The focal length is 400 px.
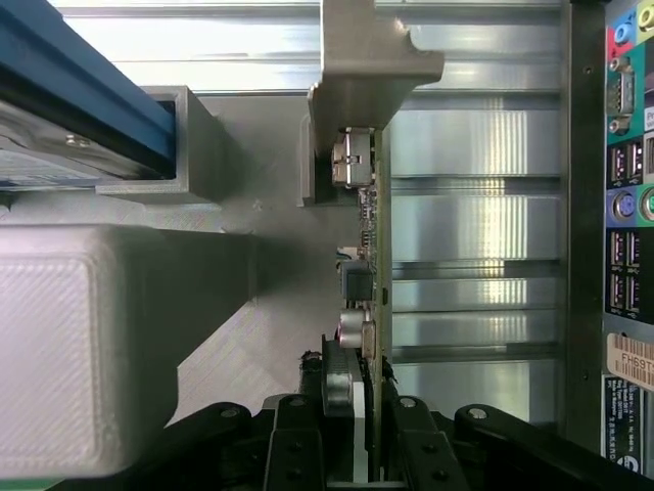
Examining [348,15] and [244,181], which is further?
[244,181]

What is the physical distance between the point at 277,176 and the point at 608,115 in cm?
14.4

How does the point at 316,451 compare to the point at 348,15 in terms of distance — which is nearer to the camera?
the point at 348,15

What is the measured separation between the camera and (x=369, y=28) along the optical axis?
6.1cm

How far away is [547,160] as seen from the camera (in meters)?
0.189

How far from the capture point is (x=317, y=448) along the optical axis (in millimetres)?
82

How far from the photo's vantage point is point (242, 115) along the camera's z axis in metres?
0.183

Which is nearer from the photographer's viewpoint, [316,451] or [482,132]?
[316,451]

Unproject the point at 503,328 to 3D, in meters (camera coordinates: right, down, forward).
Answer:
(0.085, 0.038, 0.193)

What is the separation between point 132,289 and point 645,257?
0.591 ft

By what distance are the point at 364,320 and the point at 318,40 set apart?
0.135 meters

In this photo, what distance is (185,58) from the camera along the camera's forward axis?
185mm

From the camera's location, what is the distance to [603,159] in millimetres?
171

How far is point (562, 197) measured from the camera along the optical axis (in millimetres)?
183

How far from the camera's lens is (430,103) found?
0.618ft

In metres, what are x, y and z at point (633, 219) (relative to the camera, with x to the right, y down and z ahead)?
(0.122, -0.012, 0.158)
